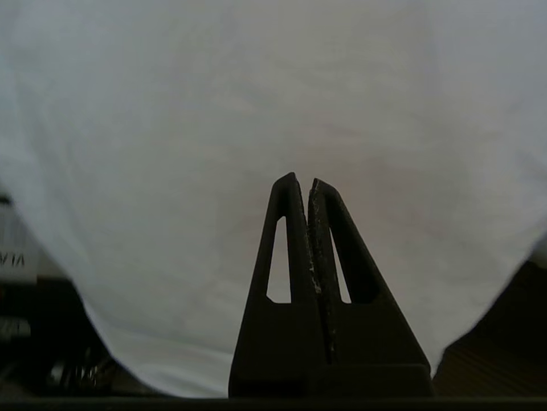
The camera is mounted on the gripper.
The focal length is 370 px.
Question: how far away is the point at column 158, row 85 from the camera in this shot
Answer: approx. 0.150 meters

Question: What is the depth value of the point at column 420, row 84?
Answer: approx. 0.152 meters

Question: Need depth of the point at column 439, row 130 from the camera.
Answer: approx. 0.156 meters

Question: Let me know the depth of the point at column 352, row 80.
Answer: approx. 0.154 meters

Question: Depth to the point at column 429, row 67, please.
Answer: approx. 0.152 meters

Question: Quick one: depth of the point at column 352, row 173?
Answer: approx. 0.167 meters

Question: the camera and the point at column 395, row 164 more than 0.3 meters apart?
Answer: no

